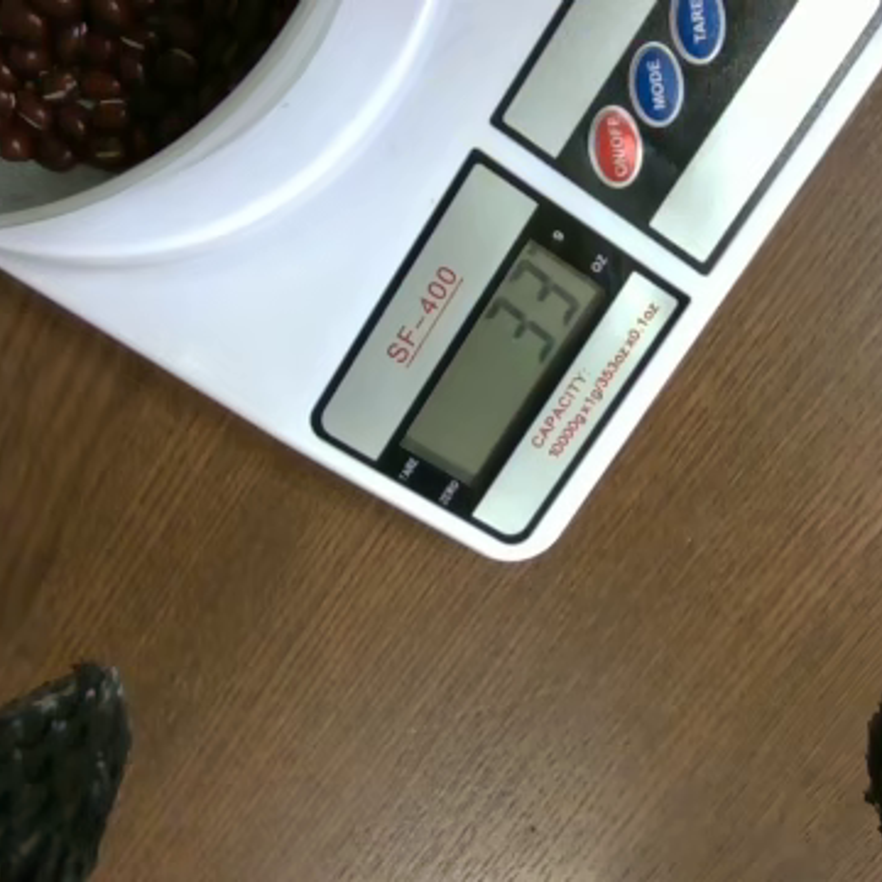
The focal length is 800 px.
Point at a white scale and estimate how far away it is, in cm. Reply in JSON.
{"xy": [427, 268], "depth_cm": 16.5}
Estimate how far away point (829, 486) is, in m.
0.20
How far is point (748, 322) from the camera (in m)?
0.19
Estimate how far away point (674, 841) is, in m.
0.22
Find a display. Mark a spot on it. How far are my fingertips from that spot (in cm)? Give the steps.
Where the fingertips would meet: at (506, 724), depth ~ 9.5 cm
Display: at (542, 305), depth ~ 17.0 cm
Forward = object depth - fingertip depth = 17.0 - 9.5 = 7.5 cm
Right of the fingertips ~ 0.7 cm
Down from the fingertips ~ -6.3 cm
Distance = sqrt(forward**2 + right**2 + down**2) = sqrt(7.5**2 + 0.7**2 + (-6.3)**2) = 9.8 cm
